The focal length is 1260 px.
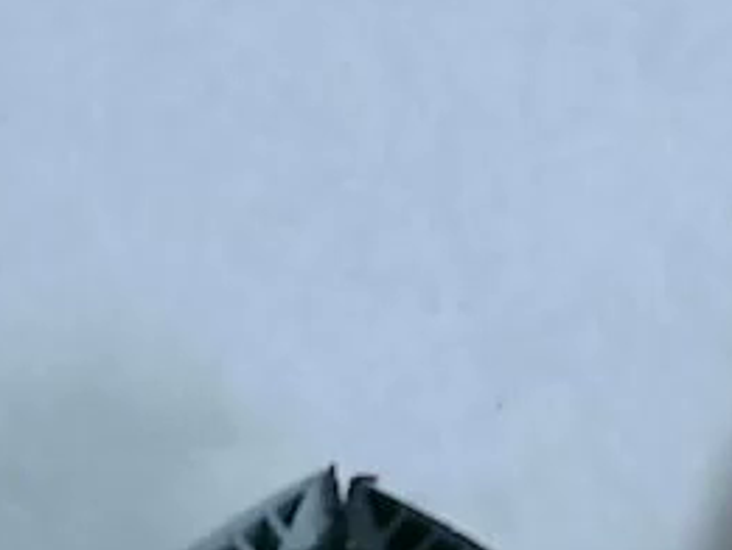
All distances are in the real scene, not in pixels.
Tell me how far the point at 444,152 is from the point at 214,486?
0.180 feet

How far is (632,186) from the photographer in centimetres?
17.4

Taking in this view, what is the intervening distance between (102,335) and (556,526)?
64 millimetres

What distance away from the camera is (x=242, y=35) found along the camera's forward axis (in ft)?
0.59

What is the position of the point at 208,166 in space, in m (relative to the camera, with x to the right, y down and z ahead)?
(-0.021, -0.015, 0.174)

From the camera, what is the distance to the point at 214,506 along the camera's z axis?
160mm

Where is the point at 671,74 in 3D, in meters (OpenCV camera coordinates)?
(0.043, -0.028, 0.178)

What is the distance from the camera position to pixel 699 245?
0.562 feet

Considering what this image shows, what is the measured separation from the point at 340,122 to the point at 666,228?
4.7 centimetres

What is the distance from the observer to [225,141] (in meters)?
0.17

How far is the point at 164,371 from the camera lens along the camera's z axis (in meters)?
0.17

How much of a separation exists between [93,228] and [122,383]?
0.02 meters

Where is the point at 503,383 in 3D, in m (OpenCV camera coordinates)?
(0.018, 0.014, 0.165)

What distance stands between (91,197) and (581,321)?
0.223ft

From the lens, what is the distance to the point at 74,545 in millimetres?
159

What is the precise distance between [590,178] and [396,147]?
2.7 cm

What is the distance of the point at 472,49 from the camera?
7.04 inches

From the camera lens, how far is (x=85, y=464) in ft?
0.53
